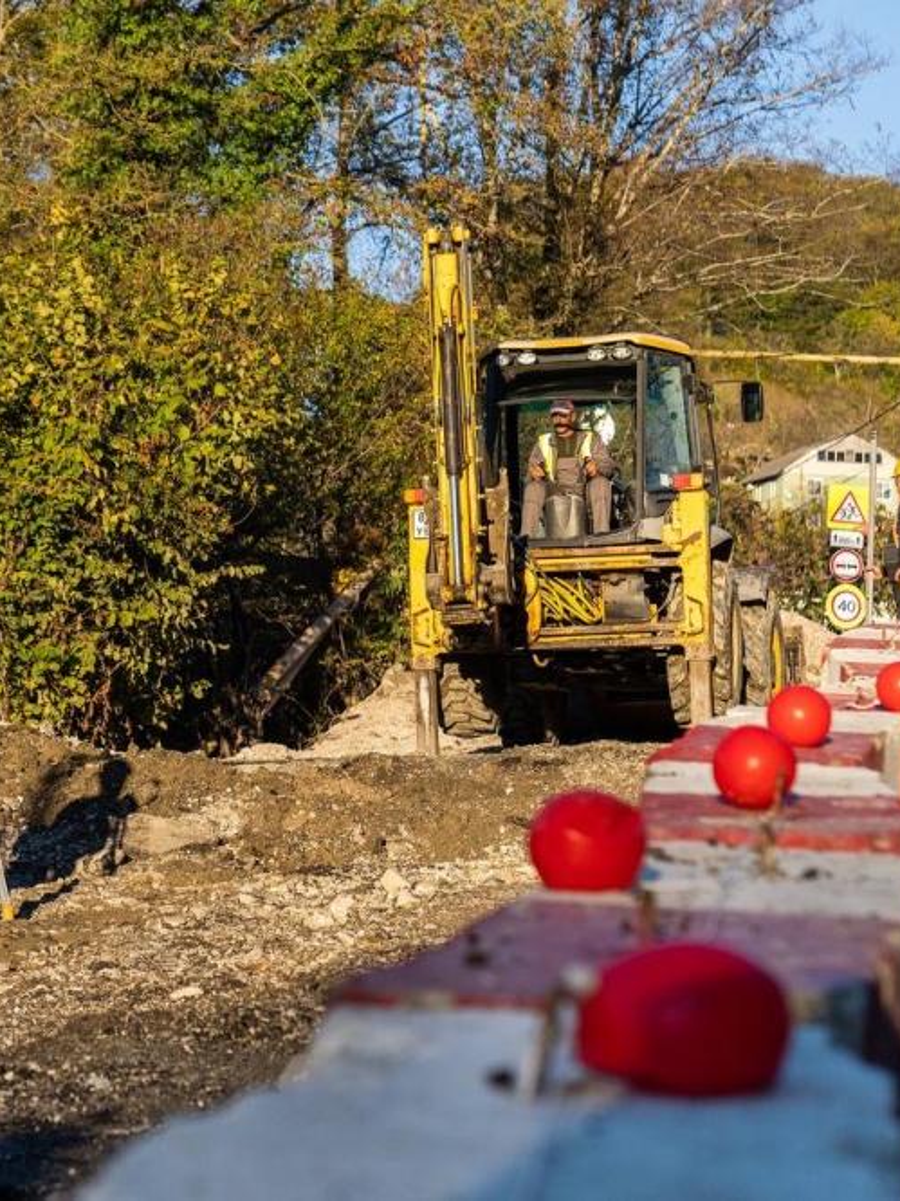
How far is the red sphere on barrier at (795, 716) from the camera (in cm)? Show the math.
Edge pixels: (765, 716), (832, 716)
Real size: about 19.8 cm
Size in pixels = 832 - 765 = 67 px
Focal length: about 2020 px
Distance from the camera = focal length * real size / size in pixels = 2020 * 19.8 / 67 = 597.0 cm
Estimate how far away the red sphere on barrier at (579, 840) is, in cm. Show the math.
Edge pixels: (527, 840), (646, 840)
Real size: about 21.5 cm
Size in pixels = 646 - 527 = 119 px
Distance from the camera = focal length * real size / size in pixels = 2020 * 21.5 / 119 = 365.0 cm
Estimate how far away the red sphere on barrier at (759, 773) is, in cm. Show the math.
Edge pixels: (754, 724), (754, 810)
Real size: about 19.9 cm
Size in pixels = 810 - 724 = 86 px
Distance from the camera = focal length * real size / size in pixels = 2020 * 19.9 / 86 = 467.4 cm
